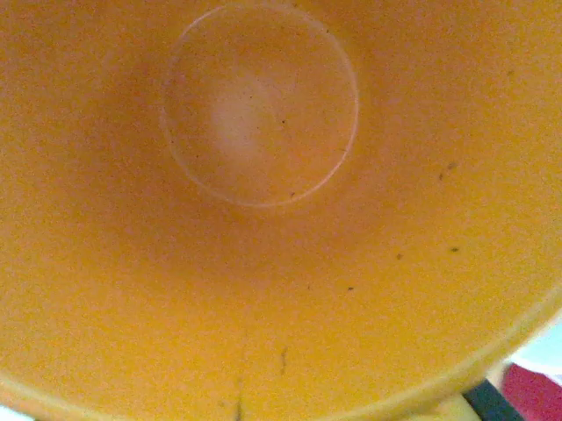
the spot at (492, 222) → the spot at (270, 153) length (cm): 7.1
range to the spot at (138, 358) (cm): 5.7
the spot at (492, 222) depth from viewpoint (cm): 6.1
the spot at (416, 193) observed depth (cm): 8.1
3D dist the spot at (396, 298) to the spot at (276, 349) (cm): 2.5
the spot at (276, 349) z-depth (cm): 6.6
